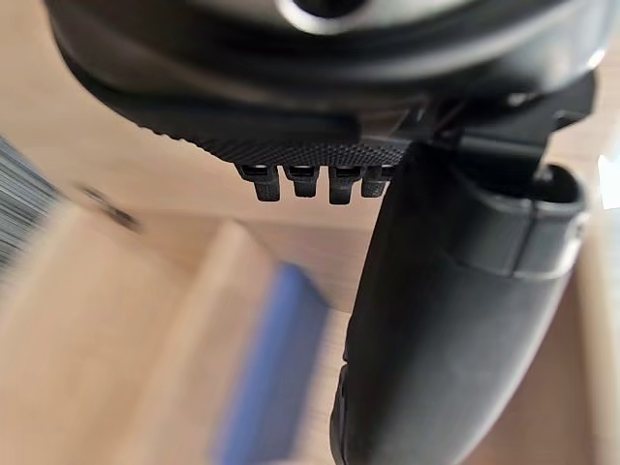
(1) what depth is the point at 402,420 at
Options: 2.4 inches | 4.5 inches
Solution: 2.4 inches
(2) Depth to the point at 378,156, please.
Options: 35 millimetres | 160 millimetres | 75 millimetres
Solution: 75 millimetres
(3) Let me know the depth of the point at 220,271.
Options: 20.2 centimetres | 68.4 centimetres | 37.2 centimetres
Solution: 37.2 centimetres
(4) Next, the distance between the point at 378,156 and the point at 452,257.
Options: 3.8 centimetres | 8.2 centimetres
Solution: 3.8 centimetres
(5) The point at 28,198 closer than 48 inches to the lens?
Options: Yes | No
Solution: Yes
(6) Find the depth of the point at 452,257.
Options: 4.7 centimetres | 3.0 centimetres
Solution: 4.7 centimetres
